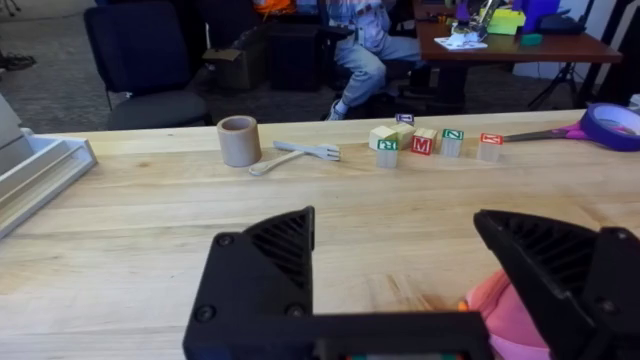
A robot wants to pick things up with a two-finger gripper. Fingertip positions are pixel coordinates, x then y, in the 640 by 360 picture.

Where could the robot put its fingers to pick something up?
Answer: [[369, 157], [402, 159]]

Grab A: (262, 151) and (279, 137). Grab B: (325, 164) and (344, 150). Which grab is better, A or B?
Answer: B

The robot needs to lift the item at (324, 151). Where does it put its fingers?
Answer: [[301, 159], [315, 143]]

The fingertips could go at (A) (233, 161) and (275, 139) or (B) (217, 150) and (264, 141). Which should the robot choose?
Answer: B

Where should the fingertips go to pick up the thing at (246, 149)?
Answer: [[213, 146], [265, 138]]

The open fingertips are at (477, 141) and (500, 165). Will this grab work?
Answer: Yes

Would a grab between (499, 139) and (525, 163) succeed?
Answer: No

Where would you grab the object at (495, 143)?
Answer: [[469, 149], [505, 155]]

